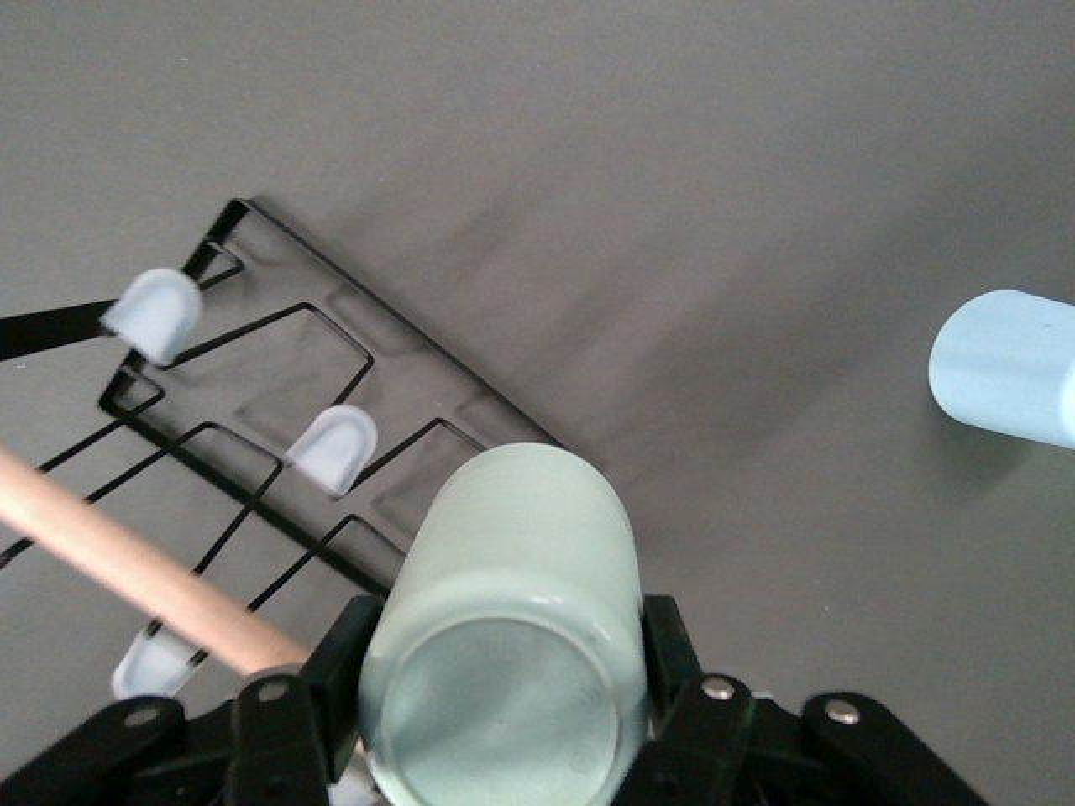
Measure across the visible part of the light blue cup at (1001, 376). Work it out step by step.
Physical span ≈ 7.6 cm
Edges: (1001, 291), (1001, 434)
Apparent span = 434 - 291 = 143 px
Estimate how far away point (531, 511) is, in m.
0.16
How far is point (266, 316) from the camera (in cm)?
32.8
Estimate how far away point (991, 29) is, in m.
0.31
